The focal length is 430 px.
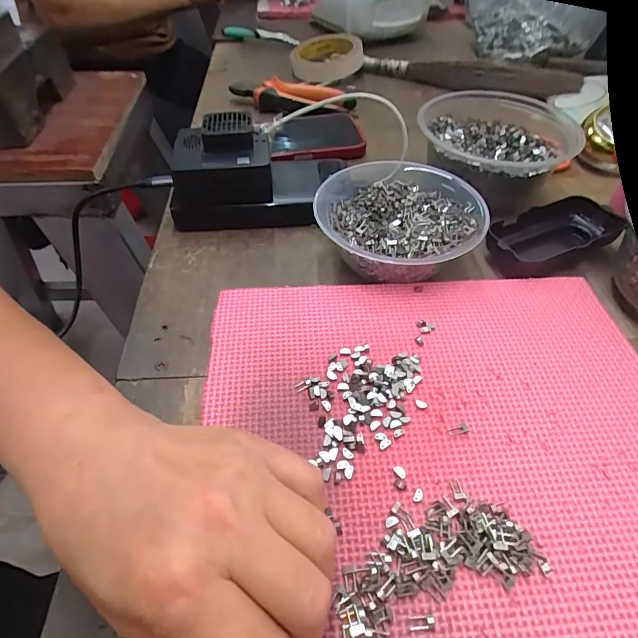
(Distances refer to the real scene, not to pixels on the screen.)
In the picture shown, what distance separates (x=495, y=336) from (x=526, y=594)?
145 millimetres

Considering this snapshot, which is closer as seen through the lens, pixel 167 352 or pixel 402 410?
pixel 402 410

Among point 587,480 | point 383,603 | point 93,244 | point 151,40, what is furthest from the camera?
point 151,40

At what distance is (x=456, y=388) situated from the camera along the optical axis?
257 millimetres

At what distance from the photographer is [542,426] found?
0.243 m

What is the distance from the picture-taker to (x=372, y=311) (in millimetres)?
299

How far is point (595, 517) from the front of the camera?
212 millimetres

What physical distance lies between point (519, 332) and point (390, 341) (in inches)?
3.39

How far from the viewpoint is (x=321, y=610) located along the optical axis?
0.145 meters

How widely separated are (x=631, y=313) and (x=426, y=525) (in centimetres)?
23.7

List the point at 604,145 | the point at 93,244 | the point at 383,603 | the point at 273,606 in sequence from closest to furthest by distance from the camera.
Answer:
the point at 273,606 → the point at 383,603 → the point at 604,145 → the point at 93,244

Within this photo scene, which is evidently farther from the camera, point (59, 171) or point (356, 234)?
point (59, 171)

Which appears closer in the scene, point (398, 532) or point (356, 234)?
point (398, 532)

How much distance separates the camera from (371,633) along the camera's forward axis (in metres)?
0.179

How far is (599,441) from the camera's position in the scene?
237 mm

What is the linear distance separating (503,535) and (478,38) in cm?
68.5

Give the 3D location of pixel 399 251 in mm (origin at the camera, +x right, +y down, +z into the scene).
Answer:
(55, -46, 296)

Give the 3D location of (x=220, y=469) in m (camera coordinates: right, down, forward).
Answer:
(-0.037, 0.056, 0.162)

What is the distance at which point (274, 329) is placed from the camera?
285 mm

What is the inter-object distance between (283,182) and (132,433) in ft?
0.975

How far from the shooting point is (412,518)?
20.9 cm

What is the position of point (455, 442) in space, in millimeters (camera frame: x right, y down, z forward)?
(74, 67, 235)

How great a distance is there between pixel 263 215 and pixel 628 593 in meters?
0.333
